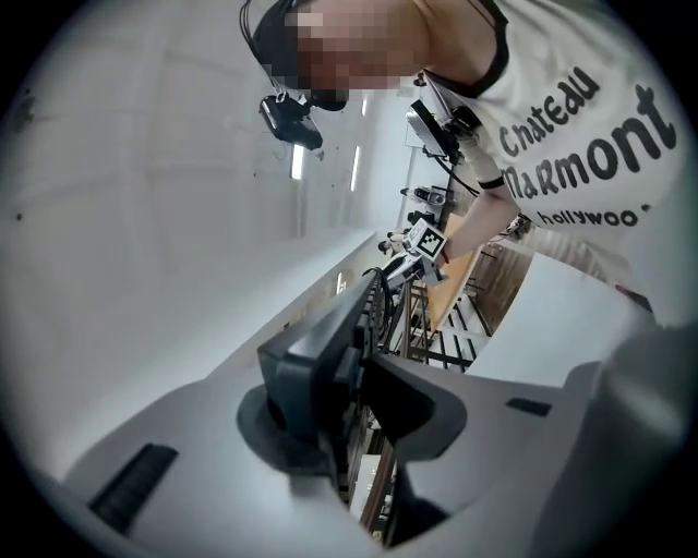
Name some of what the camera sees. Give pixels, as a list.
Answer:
- keyboard [317,359]

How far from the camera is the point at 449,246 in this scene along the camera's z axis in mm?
369

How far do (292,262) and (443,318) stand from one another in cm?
193.1

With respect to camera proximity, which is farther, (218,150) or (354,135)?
(354,135)

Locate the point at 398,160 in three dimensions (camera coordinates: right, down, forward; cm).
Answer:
(127.3, -280.0, 349.7)

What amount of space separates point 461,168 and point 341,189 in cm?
284.2

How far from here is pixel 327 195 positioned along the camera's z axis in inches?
137.06

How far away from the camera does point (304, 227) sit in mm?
3115

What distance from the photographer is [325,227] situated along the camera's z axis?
383.6cm

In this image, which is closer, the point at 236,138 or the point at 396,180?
the point at 236,138

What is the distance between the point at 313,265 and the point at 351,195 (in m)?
2.945

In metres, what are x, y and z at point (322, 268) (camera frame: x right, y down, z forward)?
(-0.332, -0.074, 2.194)

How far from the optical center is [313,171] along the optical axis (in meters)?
2.814

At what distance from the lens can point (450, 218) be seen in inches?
60.52

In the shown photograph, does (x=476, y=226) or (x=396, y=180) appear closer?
(x=476, y=226)

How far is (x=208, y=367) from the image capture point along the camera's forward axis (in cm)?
75.2

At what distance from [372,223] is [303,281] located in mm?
3261

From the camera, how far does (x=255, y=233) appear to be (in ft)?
7.618
